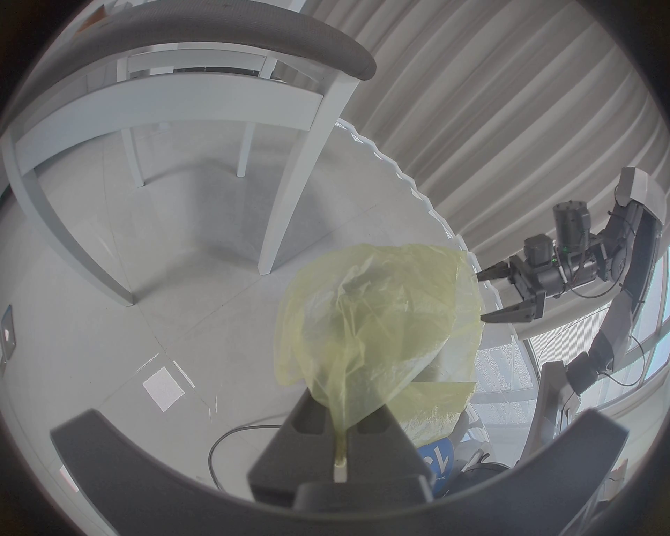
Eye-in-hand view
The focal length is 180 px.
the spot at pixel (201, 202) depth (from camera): 0.427 m
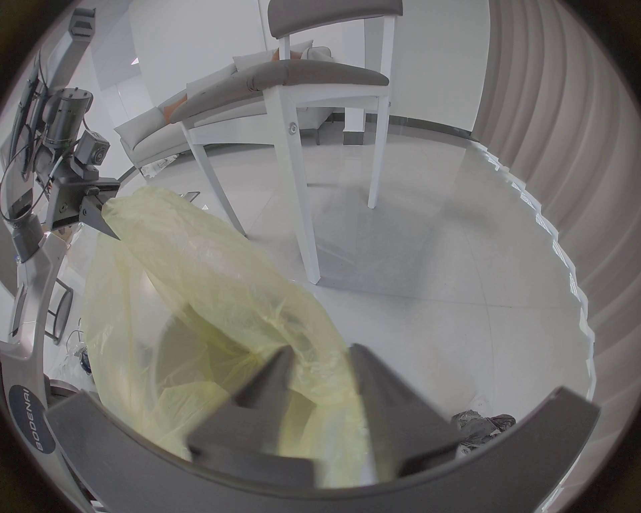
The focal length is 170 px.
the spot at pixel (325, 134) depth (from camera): 1.238 m
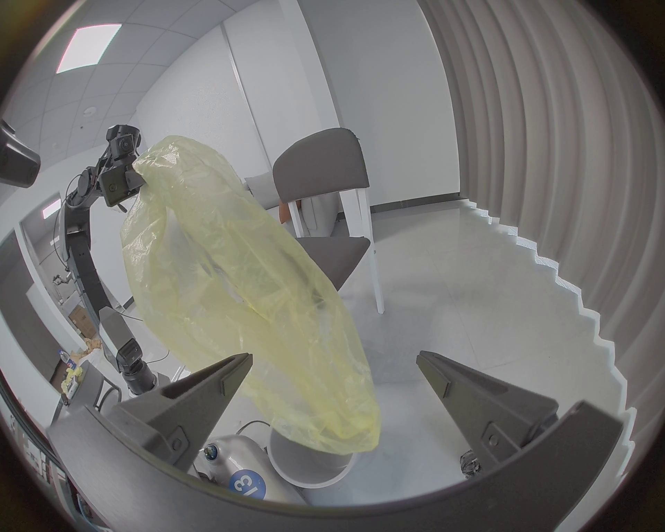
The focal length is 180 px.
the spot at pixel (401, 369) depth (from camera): 0.598 m
